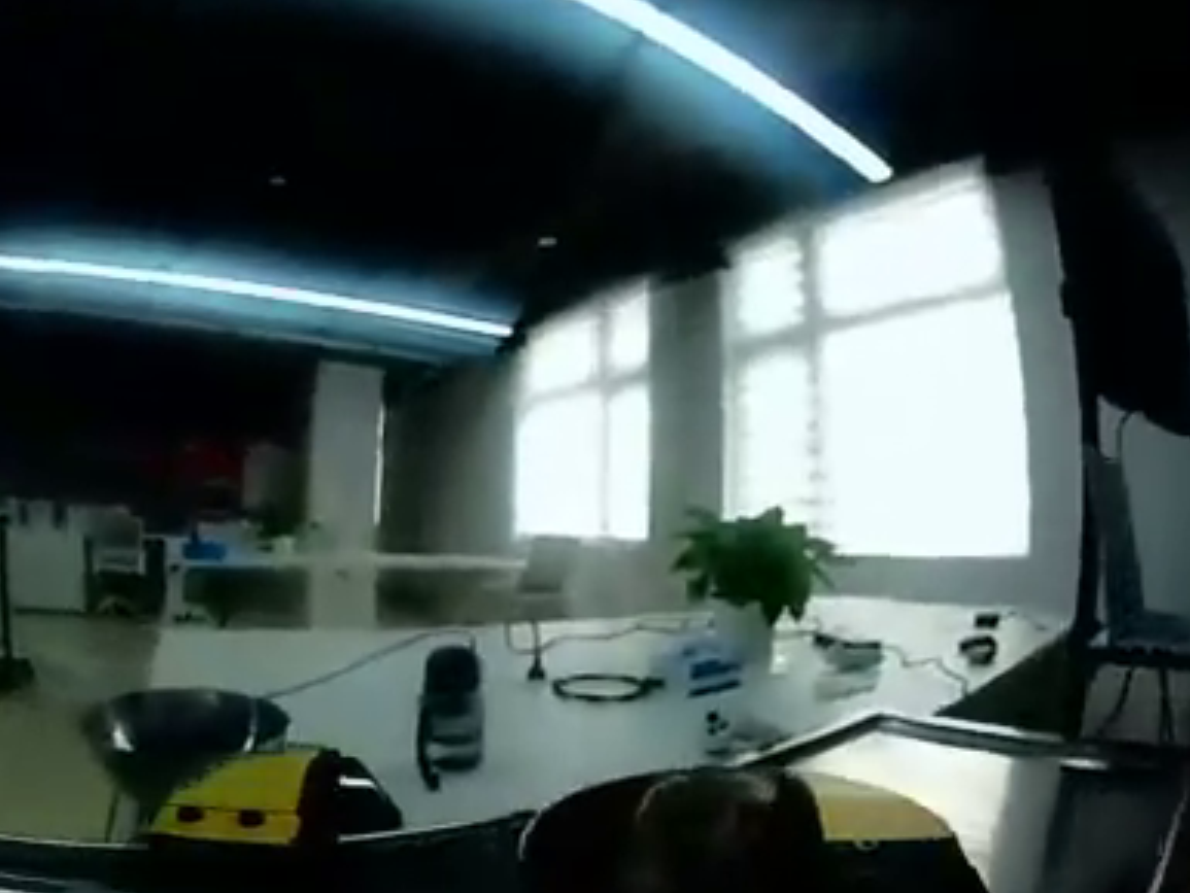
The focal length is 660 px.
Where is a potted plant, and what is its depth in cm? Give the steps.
Position in the image: (752, 563)
Edges: (711, 609), (784, 513)
Apparent span = √((784 - 711)² + (609 - 513)²) = 121 px
Actual span ≈ 26.4 cm
Distance = focal length · actual span / apparent span = 660 · 26.4 / 121 = 144.0 cm
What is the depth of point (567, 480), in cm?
491.6
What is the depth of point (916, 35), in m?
1.96
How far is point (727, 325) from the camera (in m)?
3.83
